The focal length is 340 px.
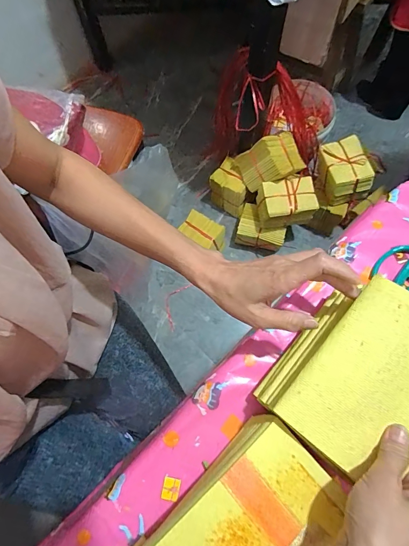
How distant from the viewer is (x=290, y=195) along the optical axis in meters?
1.05

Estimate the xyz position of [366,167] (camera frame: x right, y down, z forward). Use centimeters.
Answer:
(48.8, -31.8, 101.5)

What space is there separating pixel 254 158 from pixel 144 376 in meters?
0.79

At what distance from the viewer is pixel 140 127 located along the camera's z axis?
95.0cm

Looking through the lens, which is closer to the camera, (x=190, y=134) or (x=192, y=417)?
(x=192, y=417)

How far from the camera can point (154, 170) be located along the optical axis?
92.8 centimetres

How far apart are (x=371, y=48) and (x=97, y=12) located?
47.23 inches

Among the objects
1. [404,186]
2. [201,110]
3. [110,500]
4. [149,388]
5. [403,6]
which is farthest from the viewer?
[201,110]

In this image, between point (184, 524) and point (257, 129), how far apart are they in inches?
47.44

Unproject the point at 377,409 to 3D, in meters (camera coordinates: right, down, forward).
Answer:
(0.151, 0.118, 0.302)

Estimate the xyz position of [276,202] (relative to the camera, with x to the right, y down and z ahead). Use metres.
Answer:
(0.223, -0.223, 1.051)

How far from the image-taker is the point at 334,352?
0.31 metres

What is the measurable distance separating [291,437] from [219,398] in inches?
3.88

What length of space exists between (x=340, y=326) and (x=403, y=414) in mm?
87

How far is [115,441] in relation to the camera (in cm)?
59.3

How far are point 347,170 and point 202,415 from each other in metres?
0.91

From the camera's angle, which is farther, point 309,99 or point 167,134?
point 167,134

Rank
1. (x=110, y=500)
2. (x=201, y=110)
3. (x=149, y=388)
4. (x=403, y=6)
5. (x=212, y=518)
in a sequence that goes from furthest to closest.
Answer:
(x=201, y=110)
(x=403, y=6)
(x=149, y=388)
(x=110, y=500)
(x=212, y=518)

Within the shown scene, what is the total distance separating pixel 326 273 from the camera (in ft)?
1.04

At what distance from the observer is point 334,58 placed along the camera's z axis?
1460mm

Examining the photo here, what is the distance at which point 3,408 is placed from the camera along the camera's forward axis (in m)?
0.27

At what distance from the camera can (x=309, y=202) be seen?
1.05 meters

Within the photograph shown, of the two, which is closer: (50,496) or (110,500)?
(110,500)
